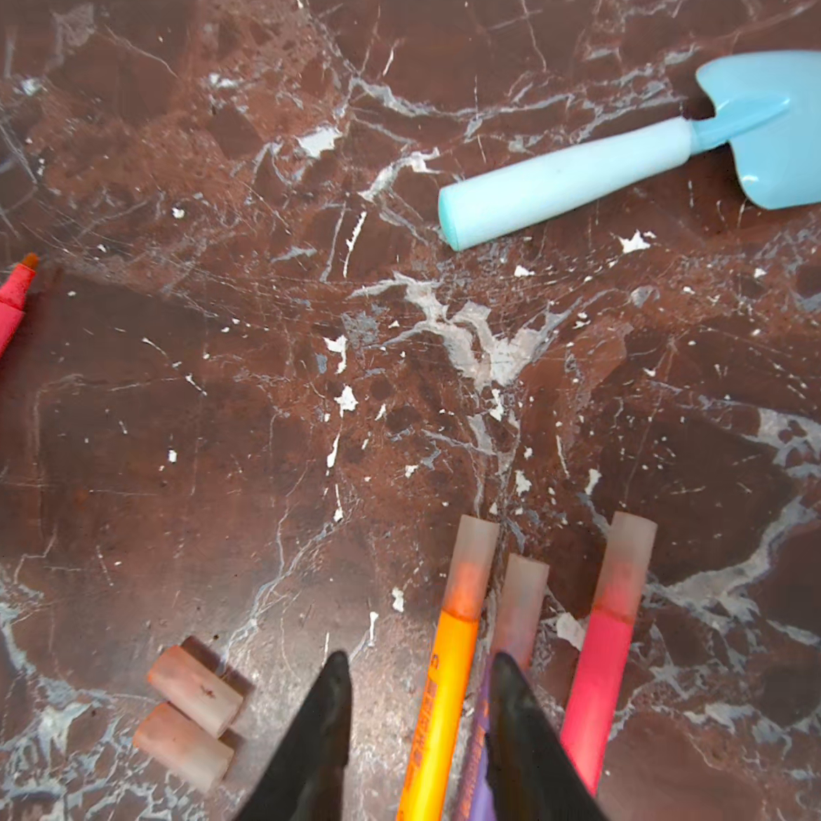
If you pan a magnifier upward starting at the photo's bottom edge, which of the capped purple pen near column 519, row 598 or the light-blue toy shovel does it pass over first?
the capped purple pen
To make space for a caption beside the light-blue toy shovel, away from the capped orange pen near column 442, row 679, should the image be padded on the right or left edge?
right
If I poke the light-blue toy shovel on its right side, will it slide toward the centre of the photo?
yes
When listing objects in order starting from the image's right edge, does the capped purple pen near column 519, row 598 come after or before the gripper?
before
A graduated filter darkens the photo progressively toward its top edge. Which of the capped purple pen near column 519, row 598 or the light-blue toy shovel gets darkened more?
the light-blue toy shovel
